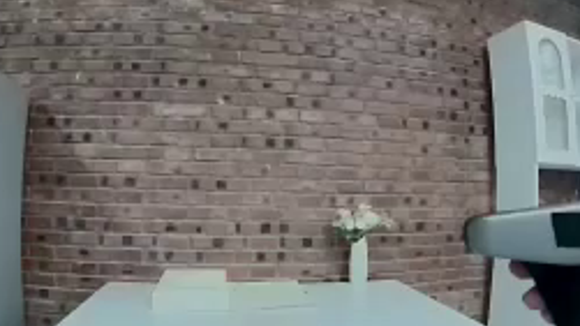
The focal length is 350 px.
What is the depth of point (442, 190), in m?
1.59
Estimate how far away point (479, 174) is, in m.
1.64
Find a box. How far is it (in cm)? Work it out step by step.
Position in the image: (183, 290)
Endpoints: (153, 290), (227, 290)
Size in pixels = 227 - 153 = 74 px
Real size ≈ 24.1 cm
Distance = focal length * real size / size in pixels = 350 * 24.1 / 74 = 114.0 cm
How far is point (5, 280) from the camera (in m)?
1.05
